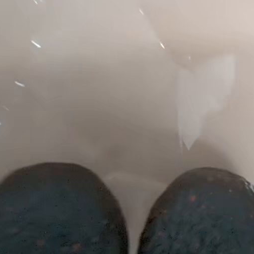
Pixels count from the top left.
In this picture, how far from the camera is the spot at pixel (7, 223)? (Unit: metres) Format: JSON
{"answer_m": 0.12}
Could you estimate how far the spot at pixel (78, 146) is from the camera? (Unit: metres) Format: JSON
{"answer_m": 0.17}
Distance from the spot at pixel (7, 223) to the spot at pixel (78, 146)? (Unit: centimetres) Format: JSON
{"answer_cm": 5}
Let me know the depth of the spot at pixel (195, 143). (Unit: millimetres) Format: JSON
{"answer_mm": 165}
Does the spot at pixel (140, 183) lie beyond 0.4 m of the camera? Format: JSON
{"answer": false}
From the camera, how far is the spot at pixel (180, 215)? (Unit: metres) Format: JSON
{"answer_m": 0.12}
